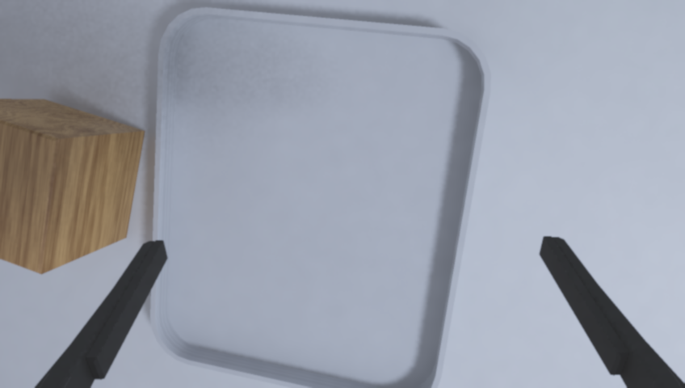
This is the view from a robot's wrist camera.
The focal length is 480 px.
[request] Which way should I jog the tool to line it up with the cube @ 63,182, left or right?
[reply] left
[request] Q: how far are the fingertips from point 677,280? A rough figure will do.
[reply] 16 cm
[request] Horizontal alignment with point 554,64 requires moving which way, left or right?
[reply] right
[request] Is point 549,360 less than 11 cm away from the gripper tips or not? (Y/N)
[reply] N
